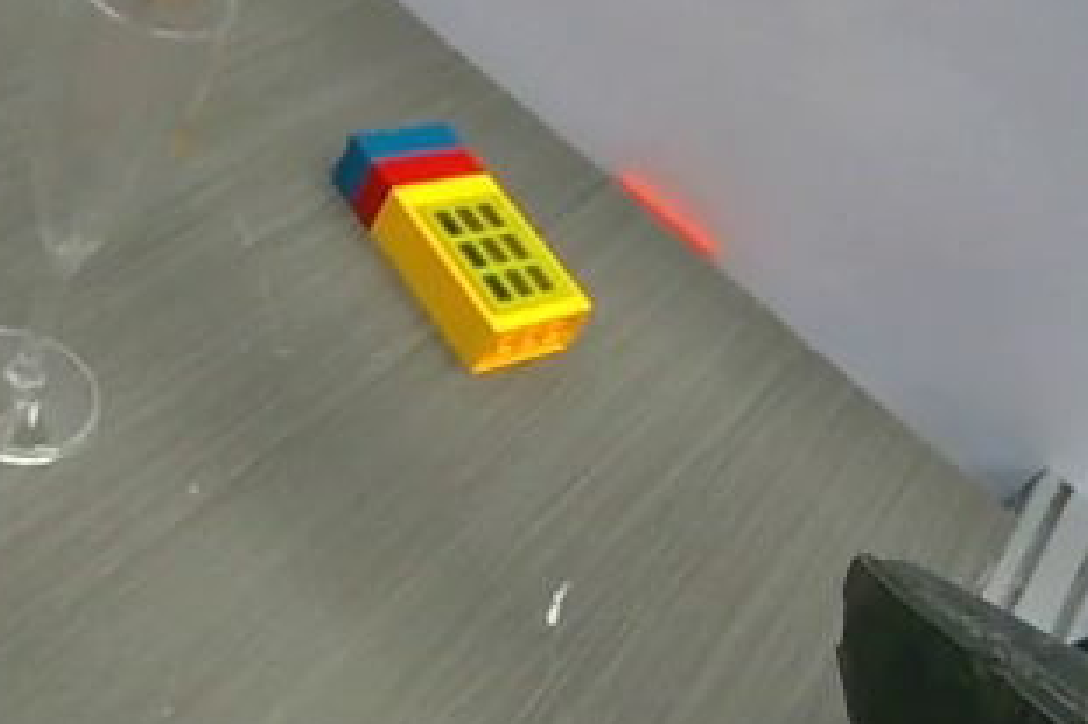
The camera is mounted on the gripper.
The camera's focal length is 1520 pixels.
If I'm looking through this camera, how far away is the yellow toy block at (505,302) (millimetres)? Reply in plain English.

Looking through the camera, the yellow toy block at (505,302) is about 726 mm away.

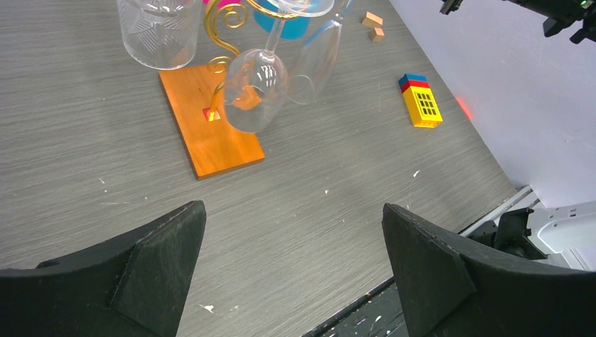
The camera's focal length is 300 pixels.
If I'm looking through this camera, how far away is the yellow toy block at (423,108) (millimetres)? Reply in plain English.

Looking through the camera, the yellow toy block at (423,108) is about 725 mm away.

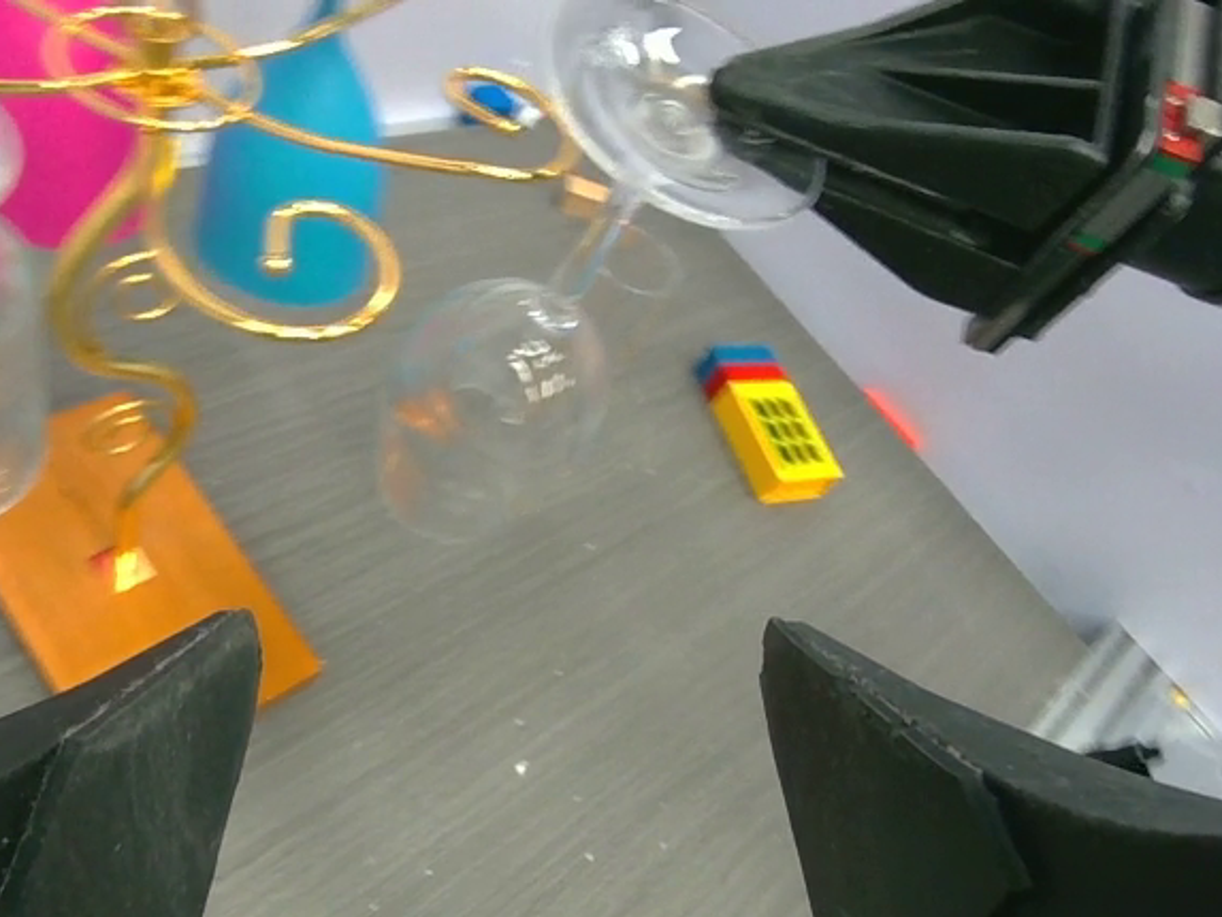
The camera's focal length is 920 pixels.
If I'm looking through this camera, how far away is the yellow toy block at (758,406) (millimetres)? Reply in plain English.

Looking through the camera, the yellow toy block at (758,406) is about 748 mm away.

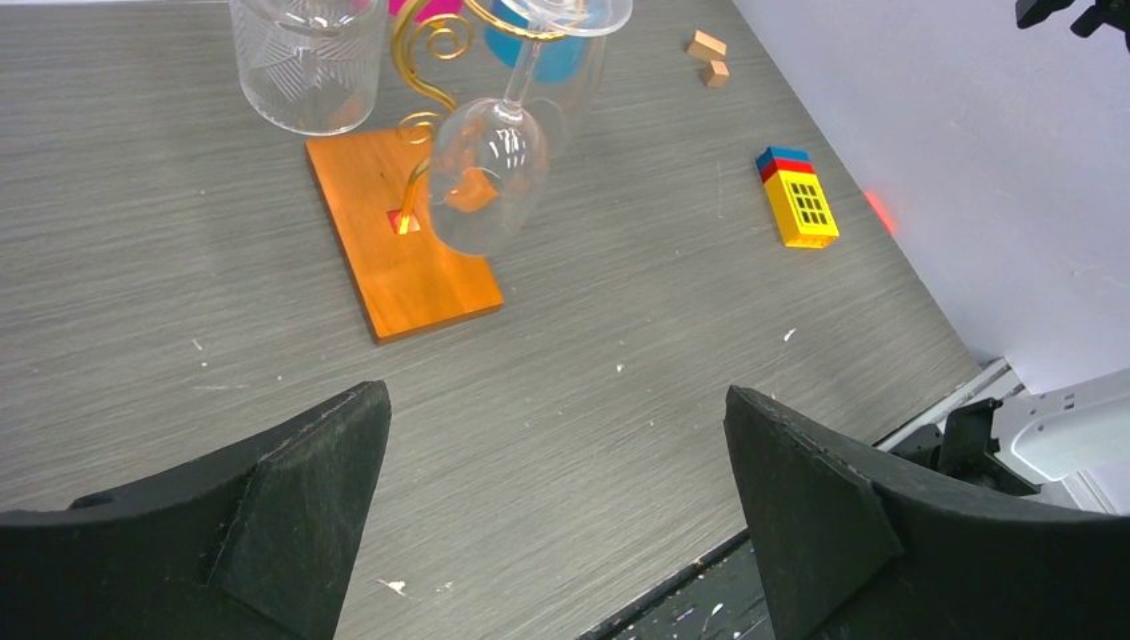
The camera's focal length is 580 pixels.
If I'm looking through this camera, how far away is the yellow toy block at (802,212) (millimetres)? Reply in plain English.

Looking through the camera, the yellow toy block at (802,212) is about 729 mm away.

